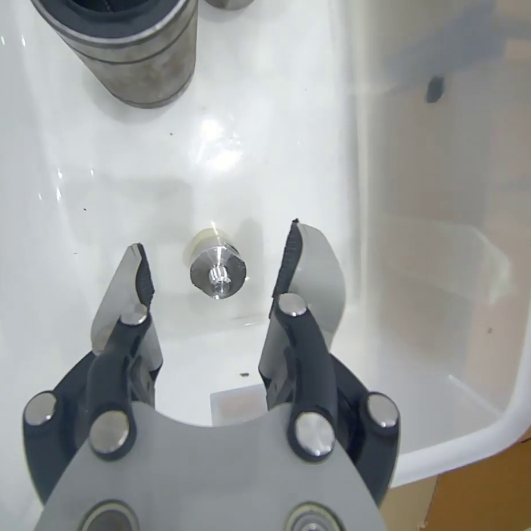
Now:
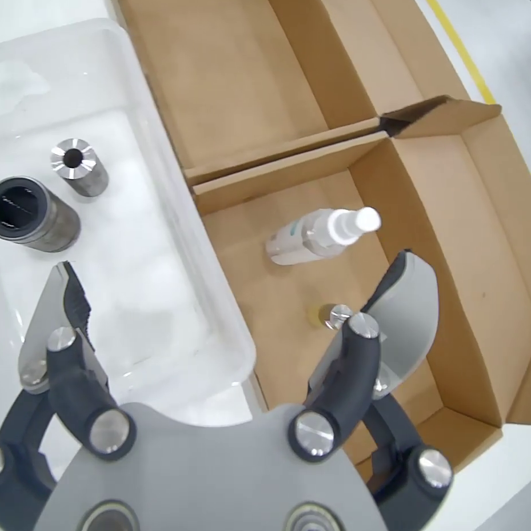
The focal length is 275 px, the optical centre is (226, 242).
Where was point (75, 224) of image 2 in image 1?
[192, 59]
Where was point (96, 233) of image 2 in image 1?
[217, 88]
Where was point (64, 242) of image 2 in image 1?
[172, 90]
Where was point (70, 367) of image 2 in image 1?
on the gripper
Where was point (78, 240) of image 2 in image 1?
[185, 95]
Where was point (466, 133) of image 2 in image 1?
out of view
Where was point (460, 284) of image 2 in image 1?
out of view
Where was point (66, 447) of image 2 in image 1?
hidden
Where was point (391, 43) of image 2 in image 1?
out of view
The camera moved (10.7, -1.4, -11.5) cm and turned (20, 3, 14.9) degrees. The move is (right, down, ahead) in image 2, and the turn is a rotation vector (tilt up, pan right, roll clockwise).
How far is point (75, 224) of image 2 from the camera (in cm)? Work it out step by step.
In image 1: (192, 59)
Lens distortion: small
Without the rotation = (192, 59) rotated by (-20, -3, -14.9) degrees = (154, 187)
Shift in x = 154 − 75 = 79 px
Pixels from centre = 154 − 226 = -72 px
Depth = (focal length × move right − pixels from centre × move ahead) / shift = (275 × 10.7 − (-72) × (-11.5)) / 79 = (2942.5 − 828) / 79 = 2114.5 / 79 = 26.8 cm
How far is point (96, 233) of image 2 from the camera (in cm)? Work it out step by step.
In image 1: (217, 88)
Lens distortion: small
Without the rotation = (217, 88) rotated by (-20, -3, -14.9) degrees = (181, 204)
Shift in x = 181 − 96 = 85 px
Pixels from centre = 181 − 226 = -45 px
Depth = (focal length × move right − pixels from centre × move ahead) / shift = (275 × 10.7 − (-45) × (-11.5)) / 85 = (2942.5 − 517.5) / 85 = 2425 / 85 = 28.5 cm
